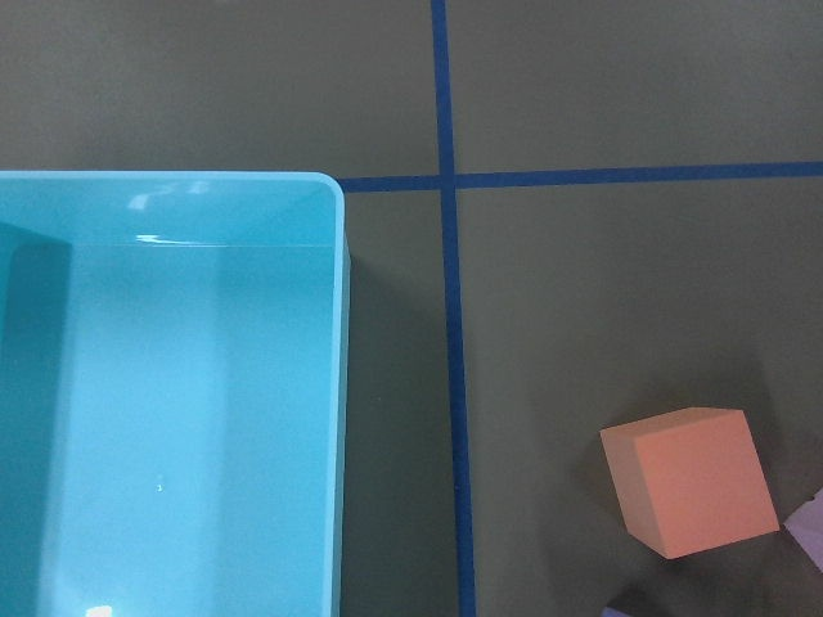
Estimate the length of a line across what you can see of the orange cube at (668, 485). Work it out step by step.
Real span ≈ 8.2 cm
Edge pixels: (617, 500), (759, 461)
Span in pixels = √((759 - 617)² + (500 - 461)²) = 147 px
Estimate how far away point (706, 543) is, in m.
0.298
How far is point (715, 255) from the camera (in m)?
0.383
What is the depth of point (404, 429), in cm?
36.9
